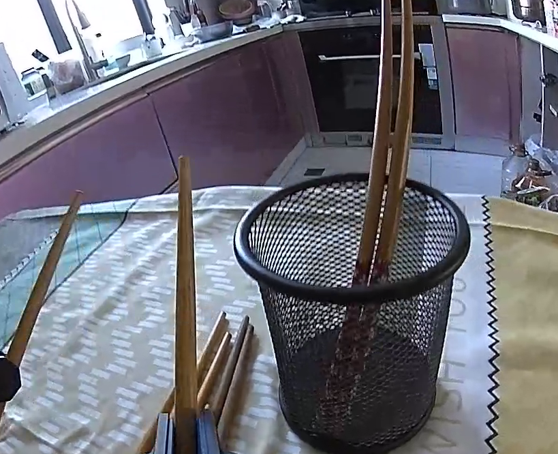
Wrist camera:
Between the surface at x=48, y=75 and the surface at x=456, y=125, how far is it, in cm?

201.6 cm

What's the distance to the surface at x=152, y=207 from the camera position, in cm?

41.2 cm

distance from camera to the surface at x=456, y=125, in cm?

218.1 cm

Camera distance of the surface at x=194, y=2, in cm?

226.3 cm

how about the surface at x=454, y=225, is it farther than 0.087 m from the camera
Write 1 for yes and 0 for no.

1

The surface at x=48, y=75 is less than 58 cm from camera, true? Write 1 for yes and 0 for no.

0

